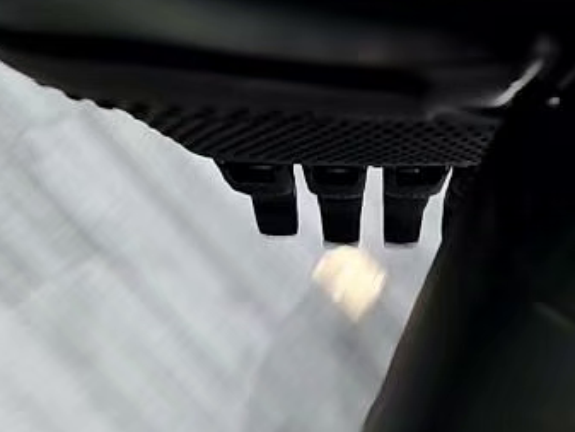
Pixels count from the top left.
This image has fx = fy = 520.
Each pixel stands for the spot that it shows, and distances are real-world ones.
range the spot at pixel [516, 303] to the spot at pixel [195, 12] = 4.2cm
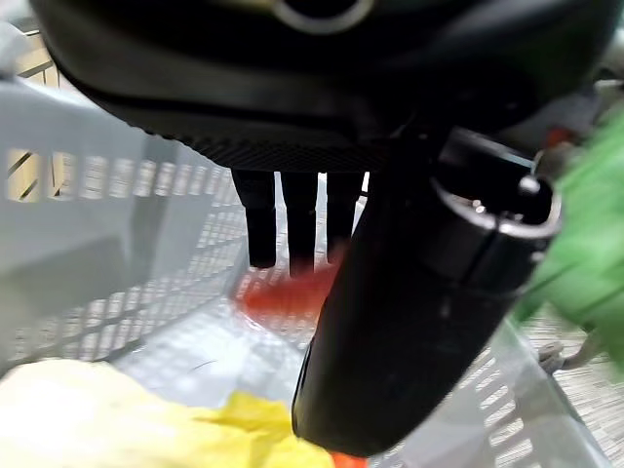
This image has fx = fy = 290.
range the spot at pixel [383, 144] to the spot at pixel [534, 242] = 3.3cm
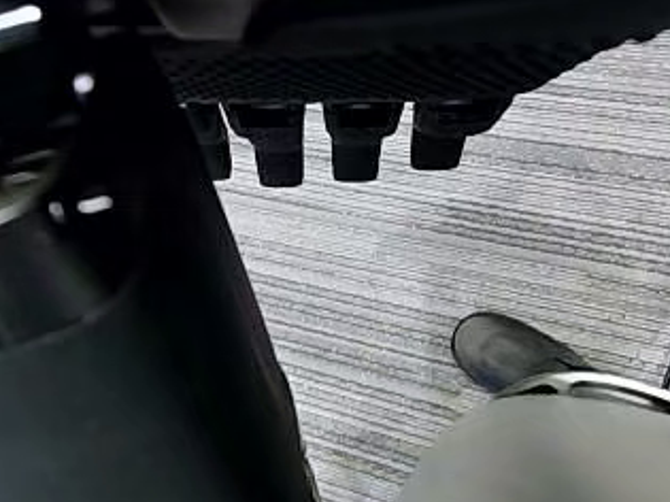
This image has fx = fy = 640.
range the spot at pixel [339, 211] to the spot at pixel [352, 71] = 59.4cm
